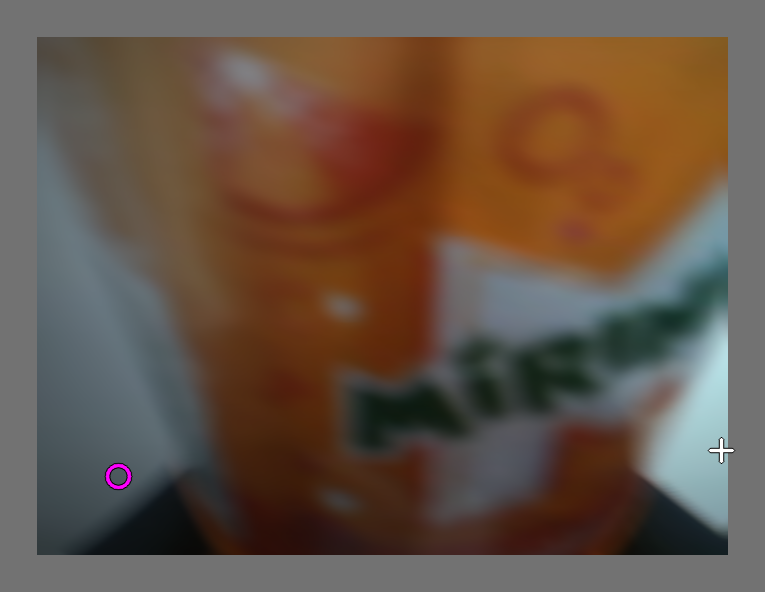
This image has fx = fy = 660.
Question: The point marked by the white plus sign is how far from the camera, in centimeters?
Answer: 19.6

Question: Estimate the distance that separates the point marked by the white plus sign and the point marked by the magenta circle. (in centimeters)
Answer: 16.8

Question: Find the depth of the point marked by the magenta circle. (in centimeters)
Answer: 16.3

